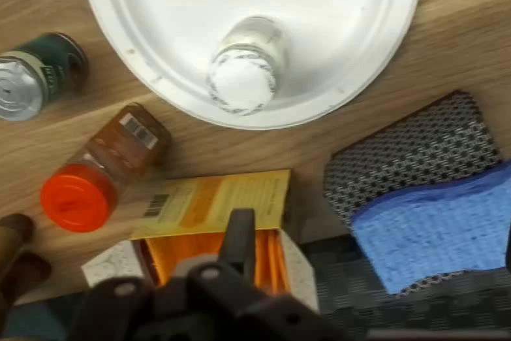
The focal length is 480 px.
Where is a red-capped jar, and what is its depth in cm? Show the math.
Location: (95, 174)
Opposite edges: (82, 147), (122, 190)
Size in the image = sqrt((122 - 82)**2 + (190 - 147)**2) = 59 px
Real size ~ 3.8 cm
Distance from the camera = focal length * real size / size in the image = 480 * 3.8 / 59 = 30.9 cm
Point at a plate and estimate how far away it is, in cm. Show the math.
Location: (124, 0)
Opposite edges: (100, 26), (408, 26)
Size in the image = 408 - 100 = 308 px
Real size ~ 21.0 cm
Distance from the camera = focal length * real size / size in the image = 480 * 21.0 / 308 = 32.7 cm
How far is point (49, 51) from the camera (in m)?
0.333
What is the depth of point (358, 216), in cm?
31.9
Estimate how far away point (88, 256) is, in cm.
46.3
